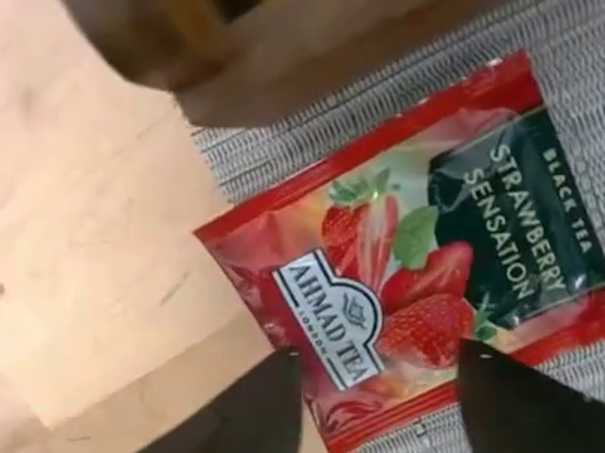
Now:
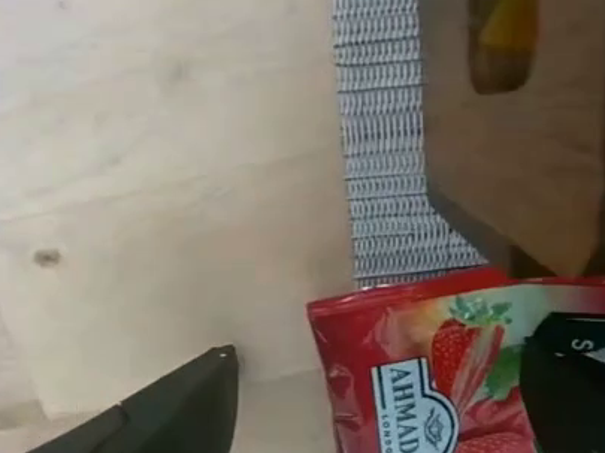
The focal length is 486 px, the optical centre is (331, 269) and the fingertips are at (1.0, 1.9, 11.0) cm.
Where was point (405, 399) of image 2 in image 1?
[315, 293]
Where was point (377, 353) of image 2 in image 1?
[272, 258]
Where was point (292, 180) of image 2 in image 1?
[153, 148]
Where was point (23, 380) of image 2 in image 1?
[17, 402]
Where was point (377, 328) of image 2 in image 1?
[264, 235]
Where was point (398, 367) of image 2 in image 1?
[296, 264]
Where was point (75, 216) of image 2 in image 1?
[0, 247]
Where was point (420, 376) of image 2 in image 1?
[321, 267]
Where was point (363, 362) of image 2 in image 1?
[263, 270]
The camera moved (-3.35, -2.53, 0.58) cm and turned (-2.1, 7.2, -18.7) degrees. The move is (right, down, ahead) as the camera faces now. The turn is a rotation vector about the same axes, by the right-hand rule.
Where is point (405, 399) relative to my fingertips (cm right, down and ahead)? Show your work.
In image 1: (315, 293)
Lens distortion: small
With the camera's turn undone = (315, 293) rotated by (2.1, -7.2, 18.7) degrees = (250, 259)
Disparity in x = 250 - 405 = -155 px
Pixels from centre = 250 - 331 = -81 px
Depth = (focal length * move right - pixels from centre * move ahead) / disparity = (486 * (-3.35) - (-81) * 0.58) / (-155) = (-1628.1 - (-46.98)) / (-155) = -1581.12 / (-155) = 10.2 cm
Right of the camera = (x - centre x) * depth / focal length = (405 - 331) * 10.2 / 486 = 1.6 cm
Down from the camera = (y - centre y) * depth / focal length = (399 - 269) * 10.2 / 486 = 2.7 cm
Offset = (right, down, depth) - fingertips = (1.6, 2.7, 10.2) - (1.0, 1.9, 11.0) = (0.6, 0.8, -0.8) cm
Between the fingers? yes
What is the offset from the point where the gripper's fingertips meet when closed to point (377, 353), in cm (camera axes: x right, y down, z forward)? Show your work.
In image 1: (272, 258)
Lens distortion: small
With the camera's turn undone = (272, 258) rotated by (2.1, -7.2, 18.7) degrees = (219, 211)
Disparity in x = 219 - 377 = -158 px
Pixels from centre = 219 - 331 = -112 px
Depth = (focal length * move right - pixels from centre * move ahead) / disparity = (486 * (-3.35) - (-112) * 0.58) / (-158) = (-1628.1 - (-64.96)) / (-158) = -1563.14 / (-158) = 9.9 cm
Right of the camera = (x - centre x) * depth / focal length = (377 - 331) * 9.9 / 486 = 0.9 cm
Down from the camera = (y - centre y) * depth / focal length = (353 - 269) * 9.9 / 486 = 1.7 cm
Offset = (right, down, depth) - fingertips = (0.9, 1.7, 9.9) - (1.0, 1.9, 11.0) = (-0.1, -0.2, -1.1) cm
Between the fingers? yes
